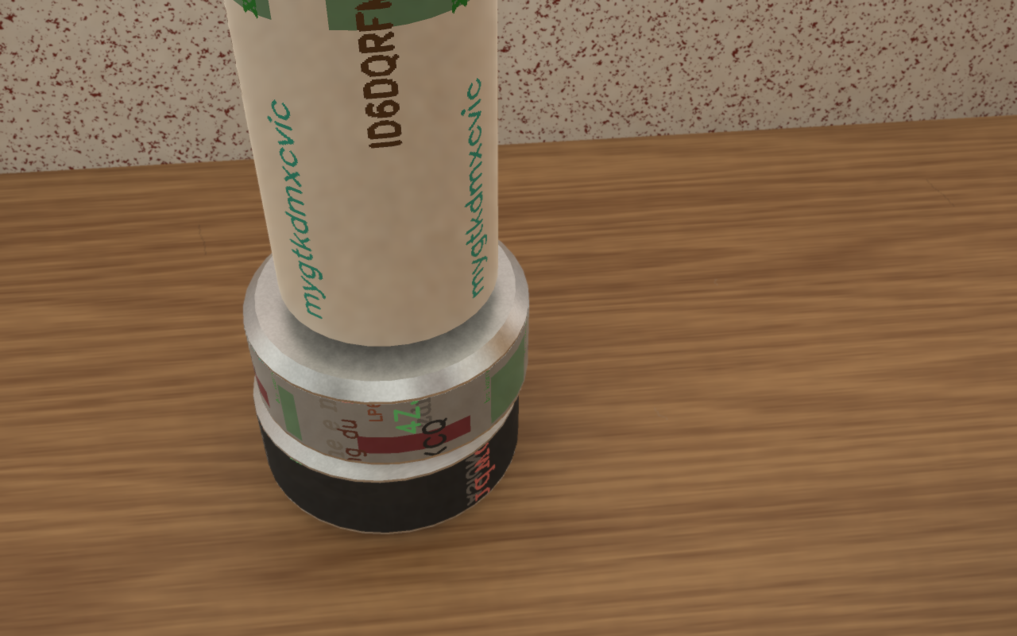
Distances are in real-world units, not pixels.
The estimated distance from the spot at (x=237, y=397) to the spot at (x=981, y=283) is 11 inches.
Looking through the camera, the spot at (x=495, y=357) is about 12 inches away.
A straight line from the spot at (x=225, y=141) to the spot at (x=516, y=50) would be 5 inches long.
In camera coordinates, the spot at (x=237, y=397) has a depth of 15 inches.
